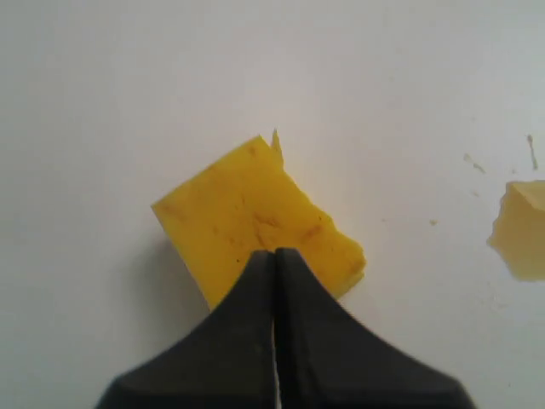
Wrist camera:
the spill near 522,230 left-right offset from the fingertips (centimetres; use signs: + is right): 18
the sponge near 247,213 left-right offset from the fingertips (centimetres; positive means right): -2
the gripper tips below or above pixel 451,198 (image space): below
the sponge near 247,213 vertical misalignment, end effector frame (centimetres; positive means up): -5
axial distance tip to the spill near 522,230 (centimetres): 18
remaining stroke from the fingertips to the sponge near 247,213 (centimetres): 16
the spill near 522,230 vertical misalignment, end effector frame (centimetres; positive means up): -7
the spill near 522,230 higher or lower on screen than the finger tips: higher
